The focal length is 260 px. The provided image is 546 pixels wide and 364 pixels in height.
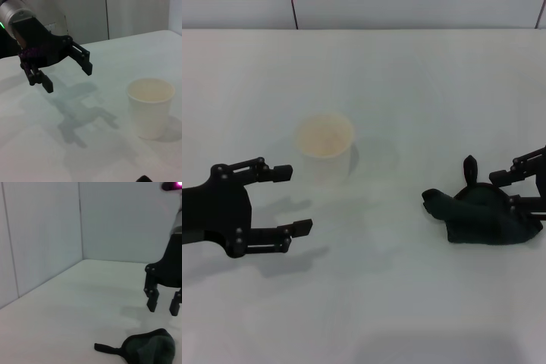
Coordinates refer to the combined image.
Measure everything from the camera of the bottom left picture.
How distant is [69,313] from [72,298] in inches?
3.12

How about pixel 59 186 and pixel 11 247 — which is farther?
pixel 59 186

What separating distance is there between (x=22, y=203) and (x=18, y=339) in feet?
1.082

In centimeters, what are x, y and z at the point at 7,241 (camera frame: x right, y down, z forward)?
(-19.0, -7.3, 59.3)

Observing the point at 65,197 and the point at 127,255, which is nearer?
the point at 65,197

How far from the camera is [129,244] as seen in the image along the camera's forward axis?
89.9cm

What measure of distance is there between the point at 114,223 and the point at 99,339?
52.1cm

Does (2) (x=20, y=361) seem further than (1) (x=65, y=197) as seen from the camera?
No

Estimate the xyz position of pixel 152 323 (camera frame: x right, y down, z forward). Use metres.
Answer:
(0.124, 0.101, 0.516)

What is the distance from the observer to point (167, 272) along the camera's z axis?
0.413 meters

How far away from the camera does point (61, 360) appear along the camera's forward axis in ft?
1.360

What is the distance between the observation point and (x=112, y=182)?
848mm

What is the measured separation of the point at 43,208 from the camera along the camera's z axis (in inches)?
27.96

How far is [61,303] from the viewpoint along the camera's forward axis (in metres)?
0.616

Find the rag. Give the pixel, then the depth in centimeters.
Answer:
[148, 351], 38.5 centimeters

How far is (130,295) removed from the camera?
0.645m

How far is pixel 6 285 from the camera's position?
603mm

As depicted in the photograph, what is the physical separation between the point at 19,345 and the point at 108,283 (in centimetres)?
33.7
